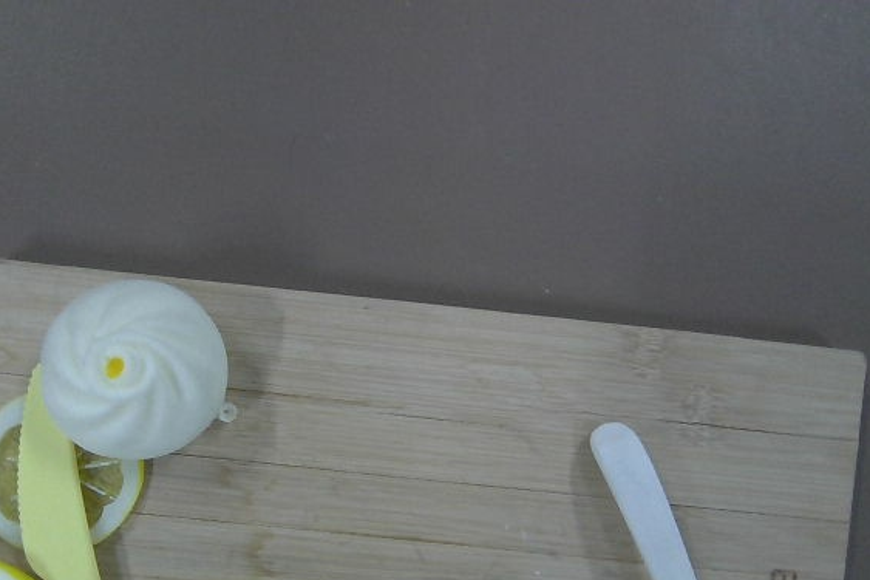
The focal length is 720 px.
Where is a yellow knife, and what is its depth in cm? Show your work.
Location: (56, 540)
Opposite edges: (34, 569), (93, 553)
Span in the image = √((93 - 34)² + (569 - 553)²) = 61 px
Real span ≈ 2.1 cm
Depth = focal length · real span / span in the image = 720 · 2.1 / 61 = 24.8 cm
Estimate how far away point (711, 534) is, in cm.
27.3
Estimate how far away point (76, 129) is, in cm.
27.4
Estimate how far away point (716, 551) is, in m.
0.273
